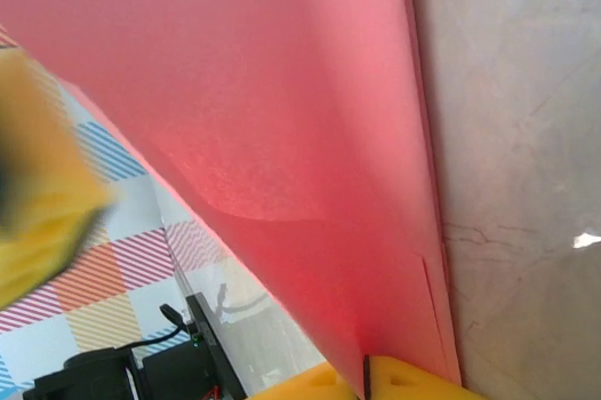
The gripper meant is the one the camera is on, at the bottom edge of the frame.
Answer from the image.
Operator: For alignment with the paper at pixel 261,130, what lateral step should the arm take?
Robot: Estimate: 1.6 centimeters to the left.
